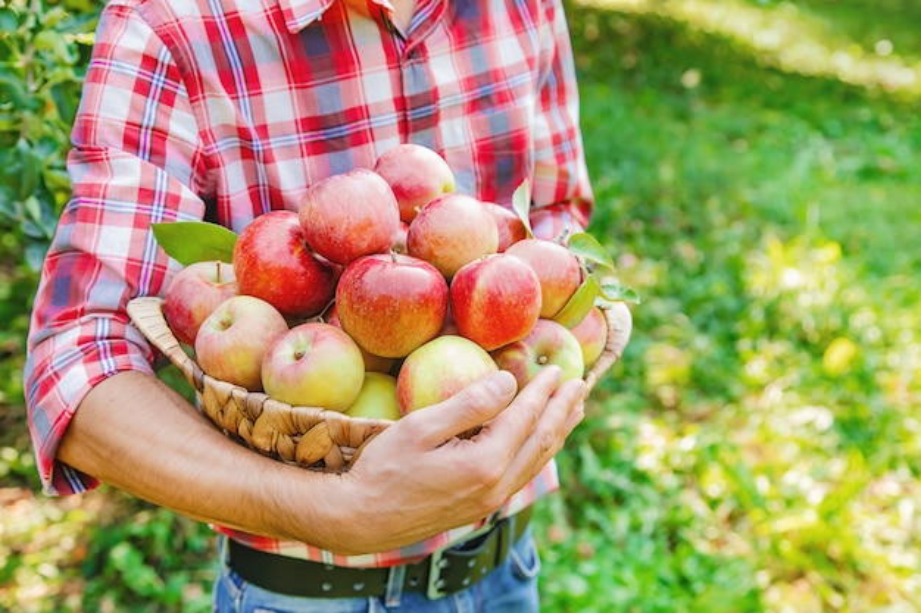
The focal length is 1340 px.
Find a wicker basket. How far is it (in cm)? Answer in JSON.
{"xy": [296, 421], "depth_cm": 94.6}
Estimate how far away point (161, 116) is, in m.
1.109
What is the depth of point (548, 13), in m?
1.383
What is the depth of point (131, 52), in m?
1.096
